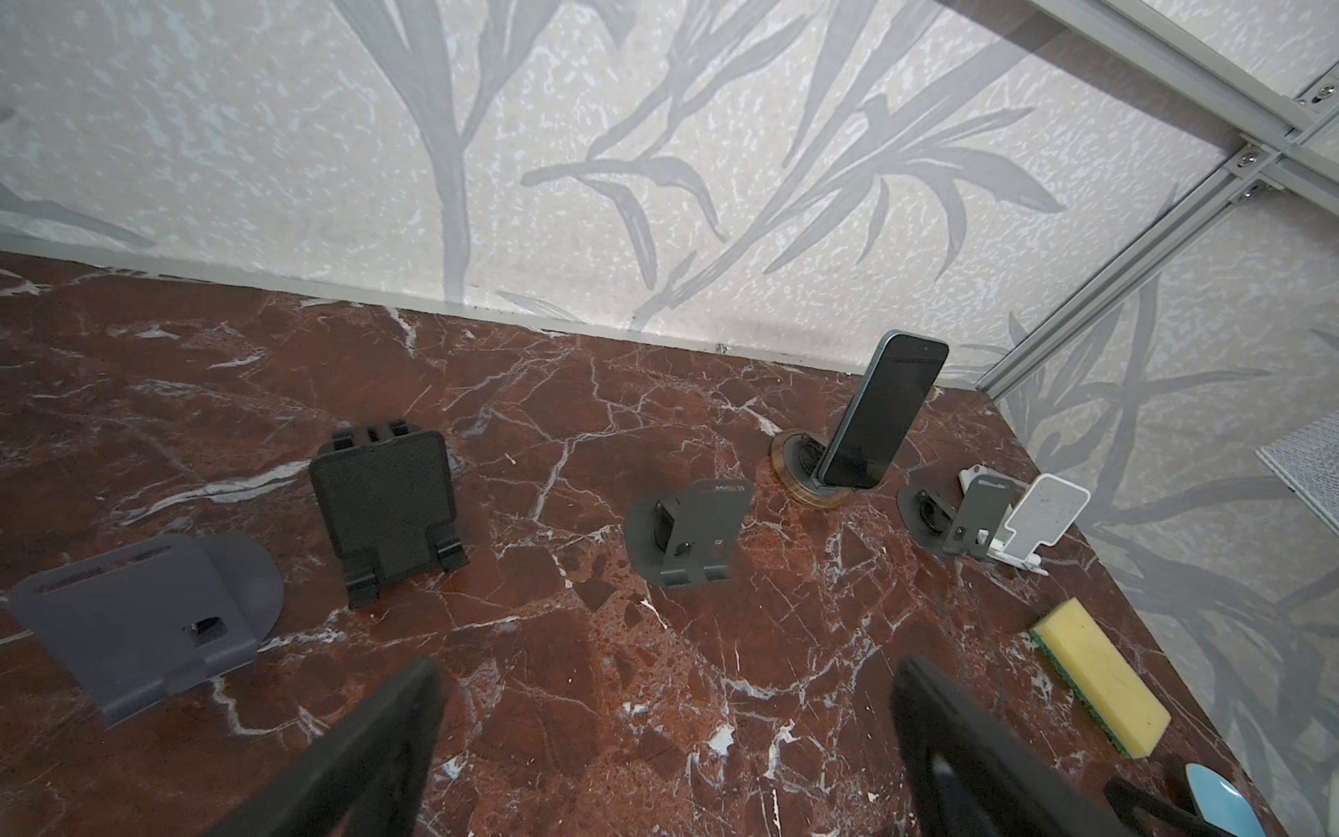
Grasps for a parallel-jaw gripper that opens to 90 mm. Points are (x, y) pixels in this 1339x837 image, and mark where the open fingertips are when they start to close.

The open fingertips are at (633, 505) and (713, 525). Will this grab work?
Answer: No

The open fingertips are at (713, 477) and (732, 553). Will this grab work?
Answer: Yes

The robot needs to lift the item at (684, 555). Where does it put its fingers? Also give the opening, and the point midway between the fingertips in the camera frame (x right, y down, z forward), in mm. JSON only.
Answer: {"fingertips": [[658, 521], [753, 525]], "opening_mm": 77, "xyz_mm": [30, 73, 347]}

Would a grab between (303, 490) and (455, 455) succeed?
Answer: Yes

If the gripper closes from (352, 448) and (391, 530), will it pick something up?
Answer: Yes

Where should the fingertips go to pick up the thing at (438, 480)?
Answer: [[295, 507], [460, 455]]

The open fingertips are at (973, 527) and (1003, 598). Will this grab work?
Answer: No

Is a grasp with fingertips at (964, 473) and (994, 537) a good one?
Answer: Yes

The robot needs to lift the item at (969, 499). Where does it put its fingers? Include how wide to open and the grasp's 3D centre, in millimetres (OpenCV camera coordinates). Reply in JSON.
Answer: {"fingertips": [[966, 474], [998, 539]], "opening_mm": 70, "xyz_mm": [321, 84, 479]}

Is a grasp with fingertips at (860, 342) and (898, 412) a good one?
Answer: Yes

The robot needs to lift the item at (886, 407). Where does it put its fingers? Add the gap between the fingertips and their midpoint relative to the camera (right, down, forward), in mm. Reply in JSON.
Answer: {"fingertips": [[858, 361], [941, 380]], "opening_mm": 89, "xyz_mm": [202, -37, 406]}

